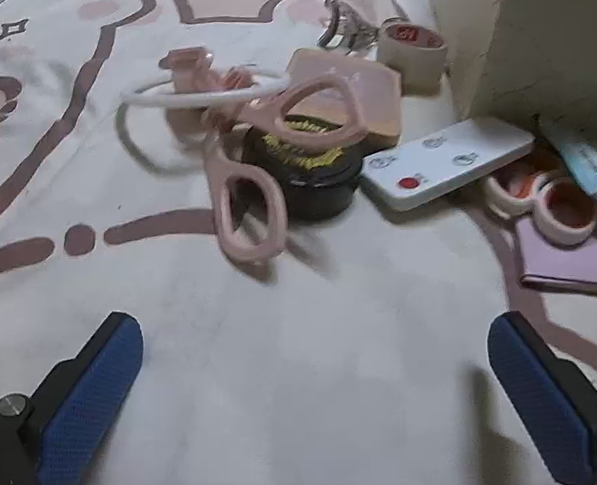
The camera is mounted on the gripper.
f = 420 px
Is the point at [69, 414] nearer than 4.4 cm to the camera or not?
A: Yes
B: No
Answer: B
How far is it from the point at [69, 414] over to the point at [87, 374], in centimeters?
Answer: 1.2 cm
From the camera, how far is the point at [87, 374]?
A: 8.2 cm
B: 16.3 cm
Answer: A
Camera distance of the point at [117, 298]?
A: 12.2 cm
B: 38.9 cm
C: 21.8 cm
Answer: A
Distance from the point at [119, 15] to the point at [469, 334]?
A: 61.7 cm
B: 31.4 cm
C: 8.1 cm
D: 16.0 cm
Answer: B
